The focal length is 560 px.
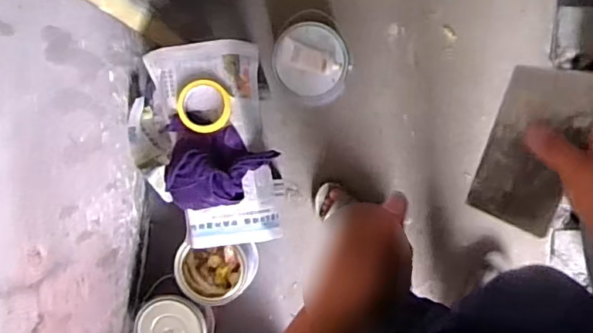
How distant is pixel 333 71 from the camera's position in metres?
1.132

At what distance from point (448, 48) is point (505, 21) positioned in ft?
0.479

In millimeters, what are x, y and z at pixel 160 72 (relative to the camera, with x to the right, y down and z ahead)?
(-259, -179, 1074)

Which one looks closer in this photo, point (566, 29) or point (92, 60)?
point (92, 60)

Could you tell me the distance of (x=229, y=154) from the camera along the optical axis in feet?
3.447

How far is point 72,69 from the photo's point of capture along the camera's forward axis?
1.008m

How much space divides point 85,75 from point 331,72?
469mm

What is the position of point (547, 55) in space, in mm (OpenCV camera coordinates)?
(567, -249, 1261)

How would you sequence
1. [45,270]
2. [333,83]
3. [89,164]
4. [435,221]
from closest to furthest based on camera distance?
[45,270]
[89,164]
[333,83]
[435,221]

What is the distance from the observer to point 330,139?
137.4 cm

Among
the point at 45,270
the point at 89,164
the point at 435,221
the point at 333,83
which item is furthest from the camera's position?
the point at 435,221

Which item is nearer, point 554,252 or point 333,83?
point 333,83

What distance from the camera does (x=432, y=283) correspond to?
128.8 centimetres

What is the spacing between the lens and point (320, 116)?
134.9 cm

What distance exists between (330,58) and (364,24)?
0.230 m

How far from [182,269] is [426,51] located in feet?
2.425

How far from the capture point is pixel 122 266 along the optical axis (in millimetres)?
1176

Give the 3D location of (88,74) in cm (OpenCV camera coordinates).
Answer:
(-38.9, -17.2, 105.9)

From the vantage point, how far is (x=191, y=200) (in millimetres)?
1052

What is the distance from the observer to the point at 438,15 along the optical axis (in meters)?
1.278

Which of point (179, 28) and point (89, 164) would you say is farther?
point (179, 28)

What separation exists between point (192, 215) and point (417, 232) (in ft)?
1.752

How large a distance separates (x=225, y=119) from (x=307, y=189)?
352 mm
